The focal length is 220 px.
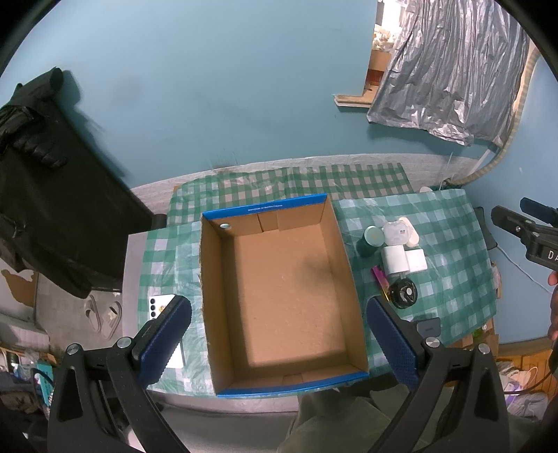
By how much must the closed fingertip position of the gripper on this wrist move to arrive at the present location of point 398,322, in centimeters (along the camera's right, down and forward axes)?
(5.3, 0.4, -5.3)

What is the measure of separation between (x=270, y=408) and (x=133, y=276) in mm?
930

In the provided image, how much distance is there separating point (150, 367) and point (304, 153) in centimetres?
93.4

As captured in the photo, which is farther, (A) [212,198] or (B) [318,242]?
(A) [212,198]

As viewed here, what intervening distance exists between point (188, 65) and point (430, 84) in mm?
826

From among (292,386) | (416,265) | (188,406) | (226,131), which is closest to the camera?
(292,386)

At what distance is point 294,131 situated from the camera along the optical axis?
0.770 m

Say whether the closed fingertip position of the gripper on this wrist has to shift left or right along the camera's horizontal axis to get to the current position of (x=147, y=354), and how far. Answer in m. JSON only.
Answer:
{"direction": "left", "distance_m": 0.050}

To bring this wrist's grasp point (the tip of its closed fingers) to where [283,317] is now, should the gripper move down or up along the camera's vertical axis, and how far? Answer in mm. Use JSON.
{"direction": "down", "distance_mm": 123}

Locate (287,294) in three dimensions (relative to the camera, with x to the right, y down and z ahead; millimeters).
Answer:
(19, 116, 406)

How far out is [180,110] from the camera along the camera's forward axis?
601 mm

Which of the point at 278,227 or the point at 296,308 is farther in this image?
the point at 278,227

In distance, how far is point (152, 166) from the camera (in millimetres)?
820

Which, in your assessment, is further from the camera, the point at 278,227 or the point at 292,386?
the point at 278,227

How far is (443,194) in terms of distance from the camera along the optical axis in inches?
18.66

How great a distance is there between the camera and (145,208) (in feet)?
3.526

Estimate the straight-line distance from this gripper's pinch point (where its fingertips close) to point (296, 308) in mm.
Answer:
286

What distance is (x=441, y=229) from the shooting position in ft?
1.434

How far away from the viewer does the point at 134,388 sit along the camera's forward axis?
4.3cm

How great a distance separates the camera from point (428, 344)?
60 mm

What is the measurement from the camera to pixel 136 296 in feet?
1.351

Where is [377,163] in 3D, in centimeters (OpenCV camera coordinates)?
(49.7, -35.1, 93.5)

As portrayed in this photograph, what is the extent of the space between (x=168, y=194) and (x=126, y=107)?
0.573 m

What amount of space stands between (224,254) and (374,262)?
319mm

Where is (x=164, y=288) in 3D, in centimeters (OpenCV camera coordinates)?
(-25.4, 12.0, 42.1)

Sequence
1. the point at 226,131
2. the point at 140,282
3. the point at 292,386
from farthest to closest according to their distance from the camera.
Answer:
the point at 226,131 > the point at 140,282 > the point at 292,386

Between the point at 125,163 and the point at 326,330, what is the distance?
1.024 meters
